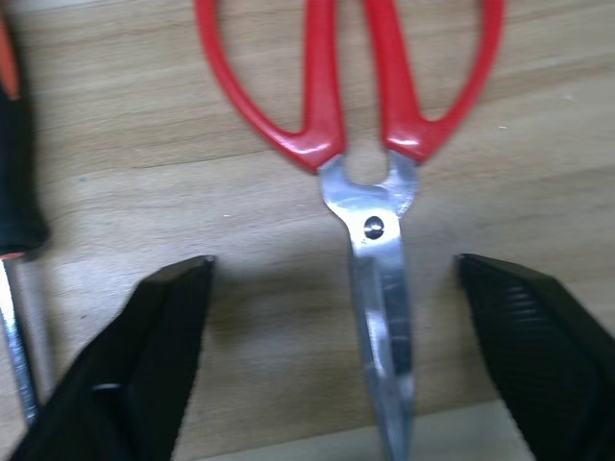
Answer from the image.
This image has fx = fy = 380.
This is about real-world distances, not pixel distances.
<question>If I drew a straight line from the spot at <587, 244> to the spot at <493, 299>, how long would it be?</question>
<answer>about 4.4 cm</answer>
<question>Compare the spot at <30, 94> with the spot at <493, 299>: which one is closer to the camera?</question>
<answer>the spot at <493, 299></answer>
<question>Kindly provide the distance between the spot at <258, 127> and the spot at <432, 91>.</question>
<answer>about 5.1 cm</answer>
<question>Find the distance between the spot at <587, 244> and the camera.</question>
<answer>about 10.4 cm</answer>
<question>The spot at <327, 43> — depth?</question>
<answer>about 10.3 cm</answer>
<question>Judging from the image, how far is the spot at <327, 43> from the spot at <30, 94>?</question>
<answer>about 8.6 cm</answer>
